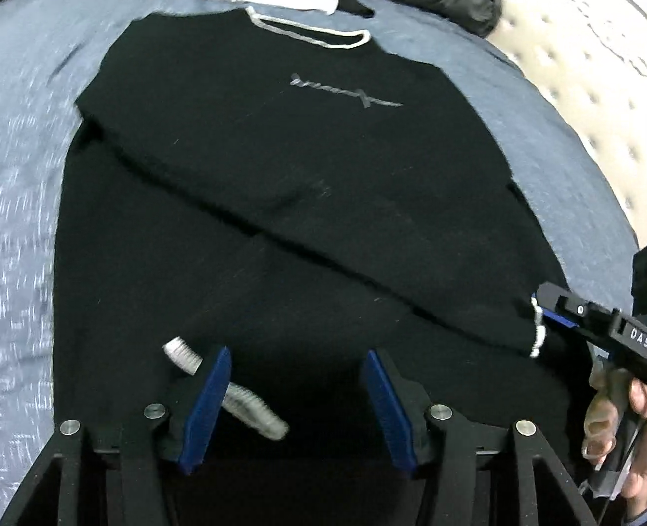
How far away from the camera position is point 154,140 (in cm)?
15.6

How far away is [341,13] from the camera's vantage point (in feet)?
1.423

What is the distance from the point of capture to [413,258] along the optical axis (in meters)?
0.190

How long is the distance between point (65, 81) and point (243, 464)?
12.65 inches

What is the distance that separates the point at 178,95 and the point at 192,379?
19.1 centimetres

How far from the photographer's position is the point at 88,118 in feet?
0.457

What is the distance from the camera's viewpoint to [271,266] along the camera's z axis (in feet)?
0.513

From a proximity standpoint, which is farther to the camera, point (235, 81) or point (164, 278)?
point (235, 81)

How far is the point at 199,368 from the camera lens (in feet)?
0.311

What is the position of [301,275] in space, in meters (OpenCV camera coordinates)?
(-0.012, 0.006, 0.160)

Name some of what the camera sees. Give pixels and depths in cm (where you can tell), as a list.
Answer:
- black long-sleeved shirt (296,170): 19.0 cm
- cream tufted headboard (593,80)
- white cuff (241,397): 12.4 cm

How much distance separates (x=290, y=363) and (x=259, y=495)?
0.067m

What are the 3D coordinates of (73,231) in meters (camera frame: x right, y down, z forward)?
(-0.132, -0.018, 0.122)

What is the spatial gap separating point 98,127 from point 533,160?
57.7 cm

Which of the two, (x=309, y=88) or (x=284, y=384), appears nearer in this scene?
(x=284, y=384)

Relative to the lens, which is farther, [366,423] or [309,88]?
[309,88]

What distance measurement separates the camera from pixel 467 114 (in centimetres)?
33.7

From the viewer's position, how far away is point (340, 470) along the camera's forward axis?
12.3cm
